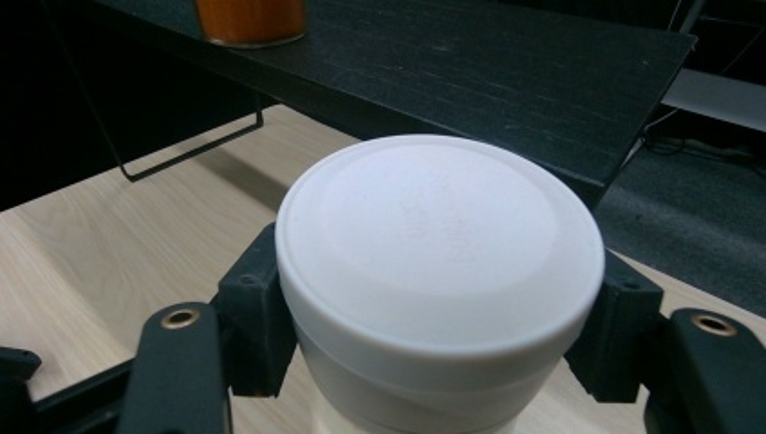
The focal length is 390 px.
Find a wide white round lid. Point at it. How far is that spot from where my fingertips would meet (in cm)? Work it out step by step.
Where the fingertips would meet: at (413, 240), depth ≈ 11.2 cm
Wide white round lid: at (438, 245), depth ≈ 7.0 cm
Ahead = object depth - fingertip depth = 7.0 - 11.2 = -4.2 cm
Right of the fingertips ≈ 0.1 cm
Down from the fingertips ≈ -0.2 cm
Total distance = sqrt(ahead^2 + right^2 + down^2) = sqrt((-4.2)^2 + 0.1^2 + (-0.2)^2) = 4.2 cm
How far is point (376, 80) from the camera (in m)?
0.168
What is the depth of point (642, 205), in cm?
156.3
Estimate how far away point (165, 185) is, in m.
0.464
